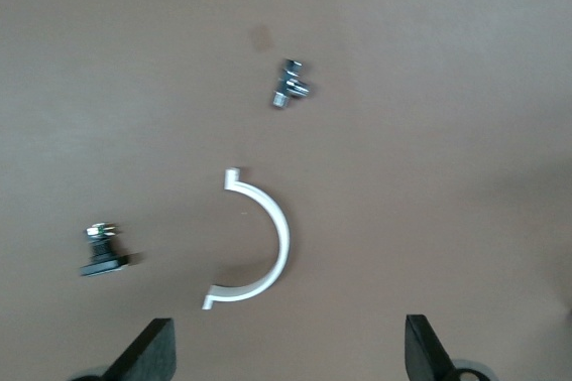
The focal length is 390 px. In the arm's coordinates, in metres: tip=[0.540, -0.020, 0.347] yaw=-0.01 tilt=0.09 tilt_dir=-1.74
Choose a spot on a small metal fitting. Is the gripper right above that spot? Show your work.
Small metal fitting: at (290, 88)
Where the gripper would land: (312, 179)
Error right in the image ~ -0.025 m
Error up in the image ~ 0.115 m
Image right, in the arm's axes = (cos(yaw), sin(yaw)) = (cos(-0.01), sin(-0.01)) = (1.000, -0.010)
Image up, in the arm's axes = (-sin(yaw), cos(yaw)) = (0.010, 1.000)
Move = error right * image right + error up * image up = -0.025 * (1.000, -0.010) + 0.115 * (0.010, 1.000) = (-0.024, 0.115) m
Target = tip + move = (0.540, -0.020) + (-0.024, 0.115) = (0.516, 0.095) m
Length of the move = sqrt((-0.024)**2 + 0.115**2) = 0.117 m
Lined up (within 0.02 m)? 0.117 >= 0.02, so no
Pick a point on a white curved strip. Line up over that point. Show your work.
White curved strip: at (218, 293)
Where the gripper would land: (312, 179)
Error right in the image ~ -0.128 m
Error up in the image ~ -0.149 m
Image right, in the arm's axes = (cos(yaw), sin(yaw)) = (cos(-0.01), sin(-0.01)) = (1.000, -0.010)
Image up, in the arm's axes = (-sin(yaw), cos(yaw)) = (0.010, 1.000)
Move = error right * image right + error up * image up = -0.128 * (1.000, -0.010) + (-0.149) * (0.010, 1.000) = (-0.129, -0.148) m
Target = tip + move = (0.540, -0.020) + (-0.129, -0.148) = (0.411, -0.168) m
Length of the move = sqrt((-0.129)**2 + (-0.148)**2) = 0.196 m
Lined up before the move (within 0.02 m)? 0.196 >= 0.02, so no
